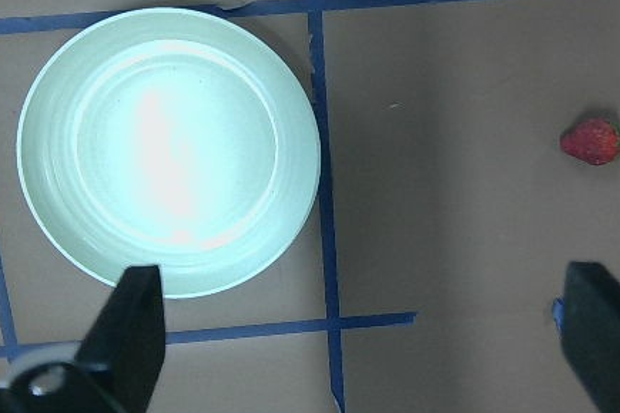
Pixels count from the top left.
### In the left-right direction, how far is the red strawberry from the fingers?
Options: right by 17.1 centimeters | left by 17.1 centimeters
right by 17.1 centimeters

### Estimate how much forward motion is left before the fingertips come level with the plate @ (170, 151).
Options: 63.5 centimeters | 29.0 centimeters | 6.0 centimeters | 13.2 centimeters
29.0 centimeters

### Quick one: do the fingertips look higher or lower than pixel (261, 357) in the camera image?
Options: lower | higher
higher

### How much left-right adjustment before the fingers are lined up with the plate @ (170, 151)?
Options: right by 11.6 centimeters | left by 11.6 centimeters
left by 11.6 centimeters

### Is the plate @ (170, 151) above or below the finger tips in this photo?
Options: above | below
above

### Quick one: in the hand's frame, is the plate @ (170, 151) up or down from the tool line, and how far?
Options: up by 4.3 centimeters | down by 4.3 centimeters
down by 4.3 centimeters

